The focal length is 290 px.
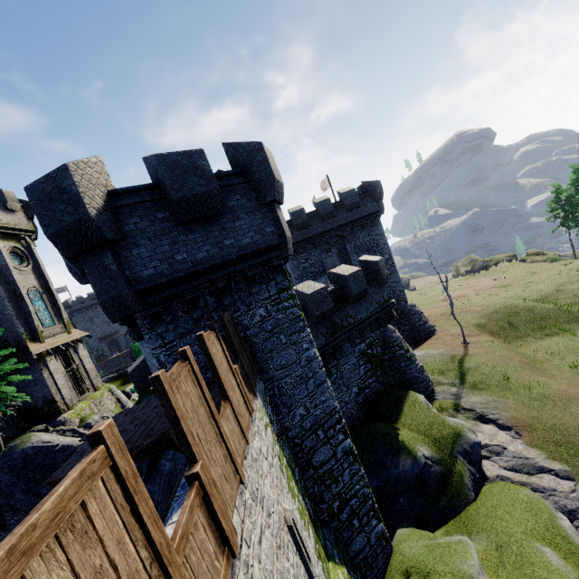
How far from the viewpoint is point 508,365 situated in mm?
19656

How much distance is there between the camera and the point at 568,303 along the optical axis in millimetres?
28562

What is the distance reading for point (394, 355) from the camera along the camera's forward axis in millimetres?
19531

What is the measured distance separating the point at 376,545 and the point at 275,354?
853cm

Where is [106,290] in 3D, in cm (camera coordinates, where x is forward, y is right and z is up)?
(713, -451, -3)

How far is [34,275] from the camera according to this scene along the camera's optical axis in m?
27.2

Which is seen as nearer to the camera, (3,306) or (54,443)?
(54,443)

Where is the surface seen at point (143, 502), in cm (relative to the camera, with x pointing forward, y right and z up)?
(220, -111, -162)

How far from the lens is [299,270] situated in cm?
2805

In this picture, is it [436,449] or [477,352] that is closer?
[436,449]

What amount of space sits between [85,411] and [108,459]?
3121cm

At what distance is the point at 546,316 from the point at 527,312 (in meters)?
1.32

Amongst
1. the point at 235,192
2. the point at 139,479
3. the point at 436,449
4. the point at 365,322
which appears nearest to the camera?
the point at 139,479

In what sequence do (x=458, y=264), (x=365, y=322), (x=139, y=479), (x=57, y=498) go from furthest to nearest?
(x=458, y=264), (x=365, y=322), (x=139, y=479), (x=57, y=498)

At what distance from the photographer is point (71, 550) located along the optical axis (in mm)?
1607

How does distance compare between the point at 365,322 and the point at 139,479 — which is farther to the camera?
the point at 365,322

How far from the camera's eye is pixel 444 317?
30875 millimetres

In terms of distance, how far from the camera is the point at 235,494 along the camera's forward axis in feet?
12.9

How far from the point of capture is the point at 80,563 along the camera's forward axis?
5.34 feet

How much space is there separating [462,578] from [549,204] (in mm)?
56799

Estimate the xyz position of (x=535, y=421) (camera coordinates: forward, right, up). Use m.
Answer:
(14.90, 12.64, -6.77)

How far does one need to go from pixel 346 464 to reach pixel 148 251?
9878mm

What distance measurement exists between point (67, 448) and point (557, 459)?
29208mm
